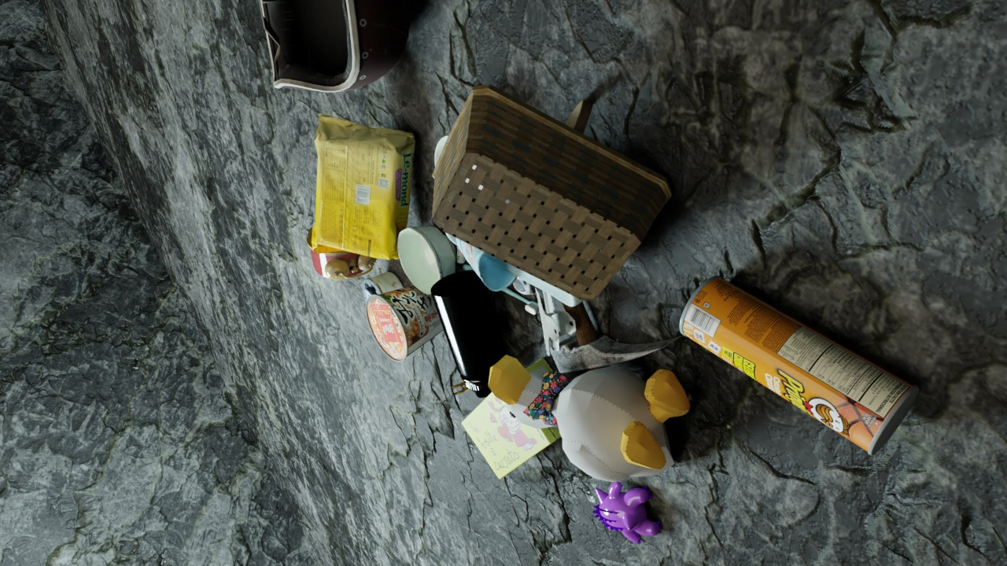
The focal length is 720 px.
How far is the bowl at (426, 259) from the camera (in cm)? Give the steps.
Edge pixels: (426, 226), (426, 294)
Physical span across the view ≈ 11.2 cm
Span in the image = 294 − 226 = 68 px
Distance = focal length × physical span ÷ span in the image = 720 × 11.2 ÷ 68 = 118.6 cm
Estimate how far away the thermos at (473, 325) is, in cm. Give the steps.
Edge pixels: (448, 275), (490, 392)
Physical span across the view ≈ 19.9 cm
Span in the image = √((490 − 448)² + (392 − 275)²) = 124 px
Distance = focal length × physical span ÷ span in the image = 720 × 19.9 ÷ 124 = 115.5 cm
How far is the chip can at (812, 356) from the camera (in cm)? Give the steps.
Edge pixels: (689, 299), (898, 425)
Physical span across the view ≈ 24.4 cm
Span in the image = √((898 − 689)² + (425 − 299)²) = 244 px
Distance = focal length × physical span ÷ span in the image = 720 × 24.4 ÷ 244 = 72.0 cm
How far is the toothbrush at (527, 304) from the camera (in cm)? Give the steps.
Edge pixels: (465, 264), (538, 313)
Physical span across the view ≈ 13.6 cm
Span in the image = √((538 − 465)² + (313 − 264)²) = 88 px
Distance = focal length × physical span ÷ span in the image = 720 × 13.6 ÷ 88 = 111.3 cm
